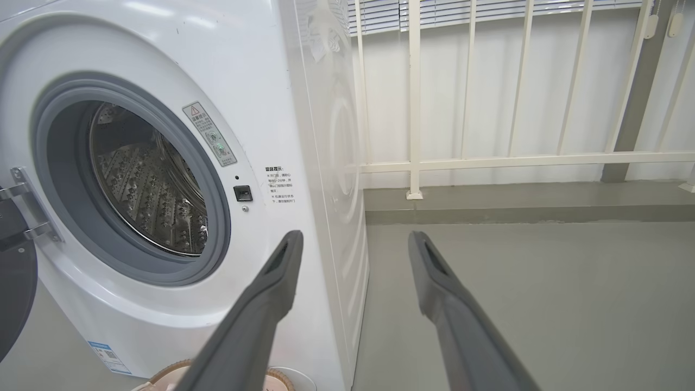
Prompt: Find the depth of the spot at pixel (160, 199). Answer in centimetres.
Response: Close to 63.5cm.

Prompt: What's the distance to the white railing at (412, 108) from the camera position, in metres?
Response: 1.026m, roughly.

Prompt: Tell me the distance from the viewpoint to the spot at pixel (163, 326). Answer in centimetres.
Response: 47.6cm or so.

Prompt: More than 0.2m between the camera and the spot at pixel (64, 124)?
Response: Yes

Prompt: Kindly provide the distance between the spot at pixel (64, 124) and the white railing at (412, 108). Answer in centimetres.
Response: 96.1cm or so.

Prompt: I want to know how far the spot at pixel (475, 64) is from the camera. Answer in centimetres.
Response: Its depth is about 102.9cm.

